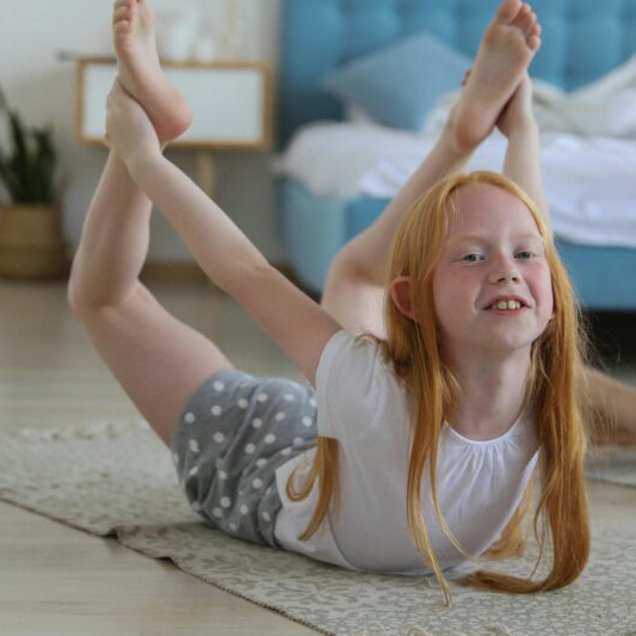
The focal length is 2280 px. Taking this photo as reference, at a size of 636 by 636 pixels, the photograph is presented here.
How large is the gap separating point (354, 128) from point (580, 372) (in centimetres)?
444

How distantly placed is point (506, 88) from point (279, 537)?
0.68m

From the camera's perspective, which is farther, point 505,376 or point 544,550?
point 544,550

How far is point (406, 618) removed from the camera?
2.39 meters

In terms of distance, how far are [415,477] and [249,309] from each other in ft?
0.97

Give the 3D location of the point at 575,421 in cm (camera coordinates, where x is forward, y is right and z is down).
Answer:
(254, 29, 12)

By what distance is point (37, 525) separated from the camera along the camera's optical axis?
300 cm

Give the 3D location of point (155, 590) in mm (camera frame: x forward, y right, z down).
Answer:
(2555, -182, 304)

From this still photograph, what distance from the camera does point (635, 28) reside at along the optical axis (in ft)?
25.7

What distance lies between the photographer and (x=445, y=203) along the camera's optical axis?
2.48 meters

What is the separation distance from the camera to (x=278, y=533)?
2765 mm

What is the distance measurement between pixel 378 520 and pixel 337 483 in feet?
0.20

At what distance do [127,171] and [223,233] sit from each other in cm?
31

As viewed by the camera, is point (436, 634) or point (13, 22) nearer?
point (436, 634)

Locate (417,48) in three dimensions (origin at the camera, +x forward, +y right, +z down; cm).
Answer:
(738, 32, -87)

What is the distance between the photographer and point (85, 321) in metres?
2.97

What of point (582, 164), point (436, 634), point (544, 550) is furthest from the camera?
point (582, 164)

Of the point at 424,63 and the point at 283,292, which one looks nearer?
the point at 283,292

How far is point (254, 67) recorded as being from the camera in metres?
7.42

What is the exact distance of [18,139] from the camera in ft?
24.8

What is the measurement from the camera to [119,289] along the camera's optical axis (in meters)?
2.92

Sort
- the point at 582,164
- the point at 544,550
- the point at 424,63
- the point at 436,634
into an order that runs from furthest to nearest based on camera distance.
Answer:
the point at 424,63 > the point at 582,164 > the point at 544,550 > the point at 436,634

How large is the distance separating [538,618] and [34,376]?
2.63 m
